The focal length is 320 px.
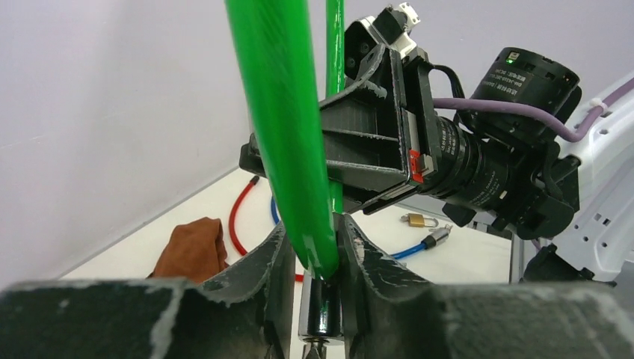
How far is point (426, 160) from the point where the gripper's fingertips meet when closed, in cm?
7.4

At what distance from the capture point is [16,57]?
472 millimetres

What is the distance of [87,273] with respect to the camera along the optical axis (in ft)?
1.91

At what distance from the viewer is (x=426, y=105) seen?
0.654 feet

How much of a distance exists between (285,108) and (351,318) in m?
0.07

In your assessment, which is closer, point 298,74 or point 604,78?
point 298,74

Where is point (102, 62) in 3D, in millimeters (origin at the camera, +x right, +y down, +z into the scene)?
(-393, -211, 573)

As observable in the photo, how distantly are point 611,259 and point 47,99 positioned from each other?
82.5cm

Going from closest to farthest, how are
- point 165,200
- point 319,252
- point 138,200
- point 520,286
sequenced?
point 520,286, point 319,252, point 138,200, point 165,200

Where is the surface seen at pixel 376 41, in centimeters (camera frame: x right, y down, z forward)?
(4.1, -10.6, 24.5)

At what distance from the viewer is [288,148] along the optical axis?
3.01 inches

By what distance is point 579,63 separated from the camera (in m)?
0.56

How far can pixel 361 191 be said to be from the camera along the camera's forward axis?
191mm

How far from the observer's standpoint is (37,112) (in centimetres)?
50.8

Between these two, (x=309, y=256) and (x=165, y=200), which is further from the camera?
(x=165, y=200)

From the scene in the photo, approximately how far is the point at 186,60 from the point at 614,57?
0.82 m

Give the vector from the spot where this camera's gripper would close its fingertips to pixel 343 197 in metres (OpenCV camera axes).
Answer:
(0.015, -0.009, 0.044)

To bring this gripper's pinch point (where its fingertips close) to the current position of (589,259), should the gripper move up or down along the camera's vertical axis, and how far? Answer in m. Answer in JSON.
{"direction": "down", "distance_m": 0.077}

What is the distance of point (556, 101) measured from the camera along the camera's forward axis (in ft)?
0.74

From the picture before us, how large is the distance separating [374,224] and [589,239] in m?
0.39

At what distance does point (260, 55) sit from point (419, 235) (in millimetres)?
668

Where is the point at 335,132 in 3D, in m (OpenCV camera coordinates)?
(0.007, -0.025, 0.172)

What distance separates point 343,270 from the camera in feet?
0.38

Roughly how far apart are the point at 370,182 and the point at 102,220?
66.8cm

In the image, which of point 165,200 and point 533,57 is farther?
point 165,200

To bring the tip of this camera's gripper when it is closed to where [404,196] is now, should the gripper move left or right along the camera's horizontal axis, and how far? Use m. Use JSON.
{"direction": "right", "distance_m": 0.052}

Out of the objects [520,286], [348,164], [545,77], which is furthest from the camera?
[545,77]
